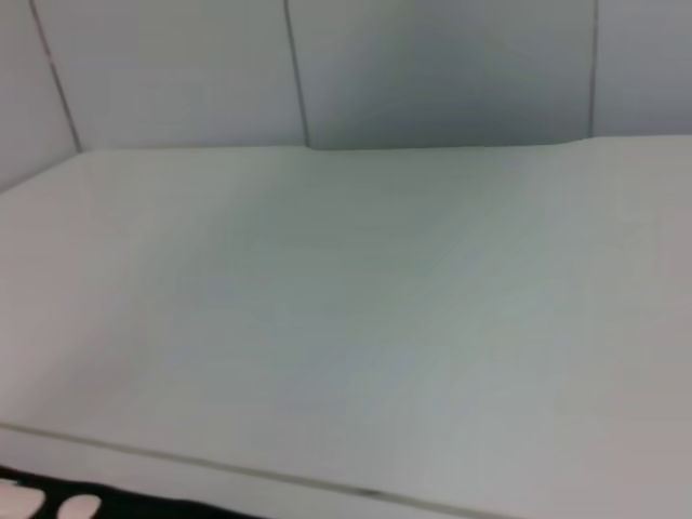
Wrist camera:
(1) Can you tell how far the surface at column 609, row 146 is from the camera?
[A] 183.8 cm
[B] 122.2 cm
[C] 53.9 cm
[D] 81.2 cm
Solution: D
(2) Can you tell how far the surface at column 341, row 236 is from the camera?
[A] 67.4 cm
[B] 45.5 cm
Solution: A
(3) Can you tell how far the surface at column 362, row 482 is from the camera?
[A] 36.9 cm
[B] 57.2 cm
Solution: A
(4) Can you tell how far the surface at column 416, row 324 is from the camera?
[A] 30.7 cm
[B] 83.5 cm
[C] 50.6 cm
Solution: C
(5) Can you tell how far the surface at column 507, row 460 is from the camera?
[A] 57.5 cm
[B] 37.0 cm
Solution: B
